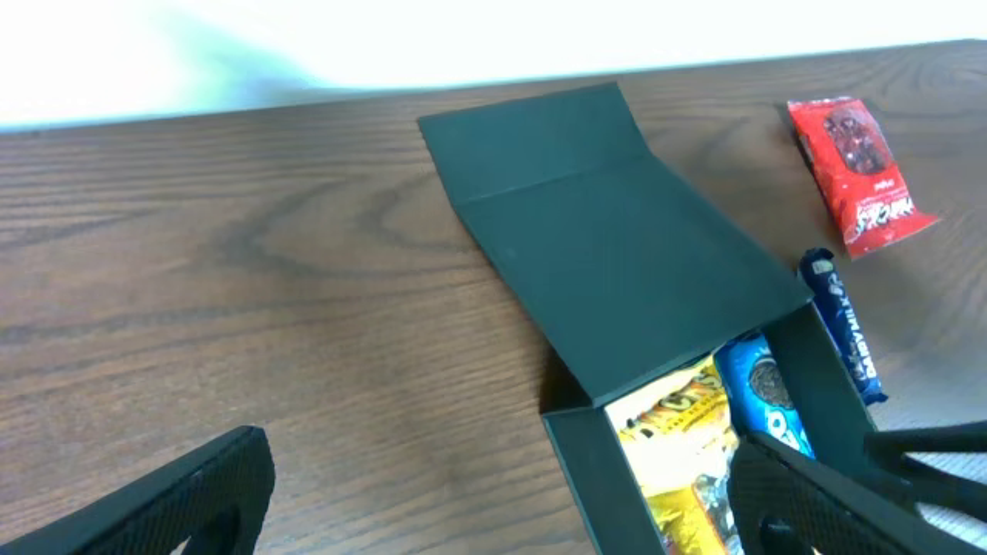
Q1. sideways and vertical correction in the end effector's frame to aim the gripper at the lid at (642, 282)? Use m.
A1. Right: 0.099 meters, then down: 0.082 meters.

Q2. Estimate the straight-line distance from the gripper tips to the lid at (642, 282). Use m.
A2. Roughly 0.269 meters.

